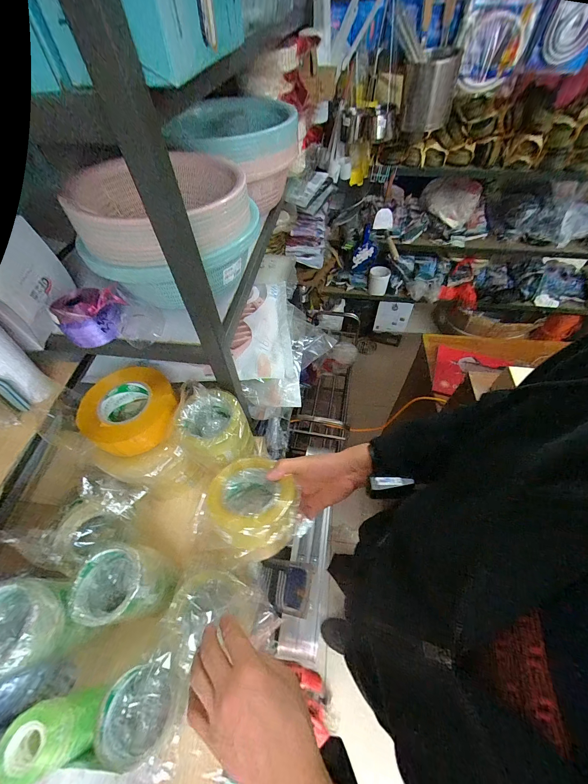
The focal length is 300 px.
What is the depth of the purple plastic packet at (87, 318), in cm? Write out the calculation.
Edge pixels: (49, 310), (123, 310)
True size ≈ 12.4 cm
Size in the image = 123 - 49 = 74 px
Depth = focal length * true size / size in the image = 300 * 12.4 / 74 = 50.3 cm
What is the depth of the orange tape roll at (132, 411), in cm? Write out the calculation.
Edge pixels: (76, 411), (175, 411)
True size ≈ 16.6 cm
Size in the image = 175 - 76 = 99 px
Depth = focal length * true size / size in the image = 300 * 16.6 / 99 = 50.3 cm
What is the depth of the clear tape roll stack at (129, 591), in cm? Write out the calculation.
Edge pixels: (66, 606), (177, 576)
True size ≈ 16.7 cm
Size in the image = sqrt((177 - 66)^2 + (606 - 576)^2) = 115 px
Depth = focal length * true size / size in the image = 300 * 16.7 / 115 = 43.6 cm
